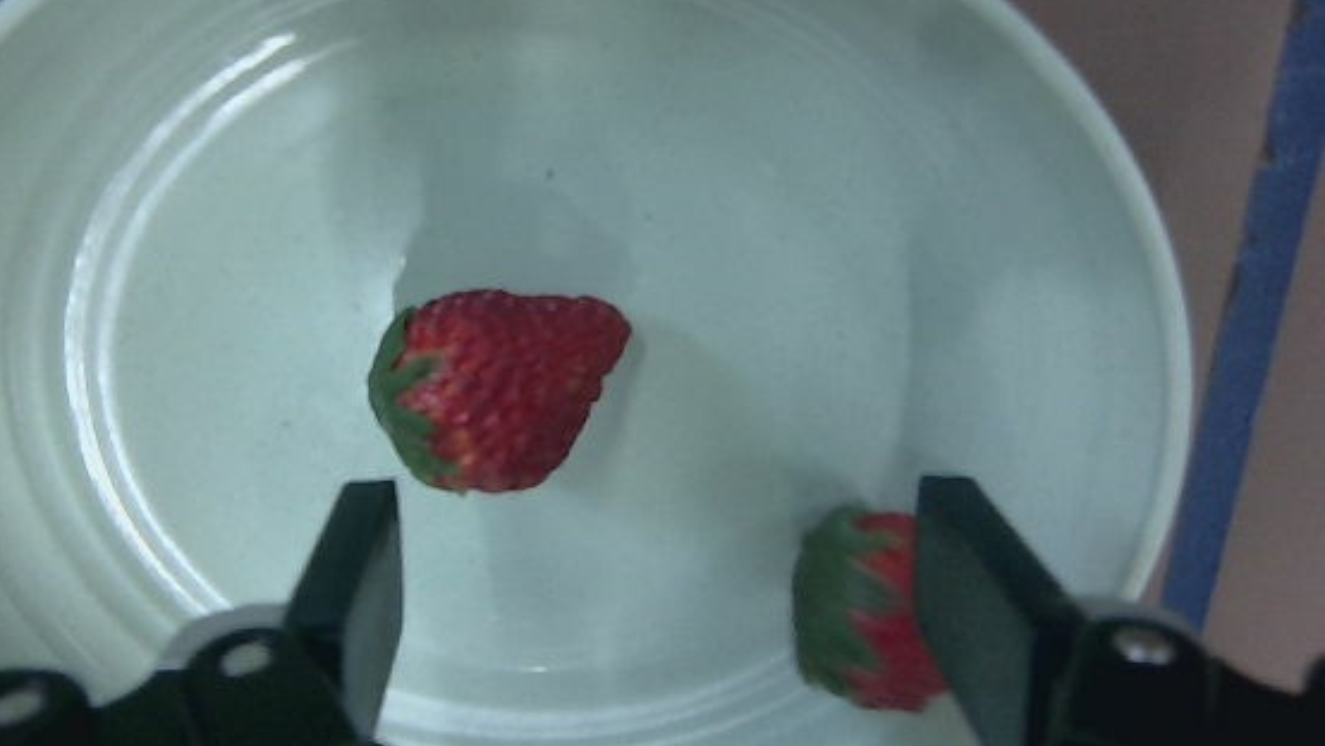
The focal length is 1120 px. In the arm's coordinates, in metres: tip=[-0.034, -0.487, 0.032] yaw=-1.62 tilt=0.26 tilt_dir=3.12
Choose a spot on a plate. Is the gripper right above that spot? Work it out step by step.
Plate: pixel (371, 72)
Going straight down, the gripper lands at: (651, 422)
Offset right in the image: about -0.038 m
Offset up in the image: about 0.060 m
Image right, in the arm's axes = (cos(yaw), sin(yaw)) = (cos(-1.62), sin(-1.62)) = (-0.049, -0.999)
Image up, in the arm's axes = (-sin(yaw), cos(yaw)) = (0.999, -0.049)
Move = offset right * image right + offset up * image up = -0.038 * (-0.049, -0.999) + 0.060 * (0.999, -0.049) = (0.062, 0.035) m
Target = tip + move = (-0.034, -0.487) + (0.062, 0.035) = (0.028, -0.452) m
Distance to move = sqrt(0.062^2 + 0.035^2) = 0.071 m
Lined up (within 0.02 m)? 0.071 >= 0.02, so no
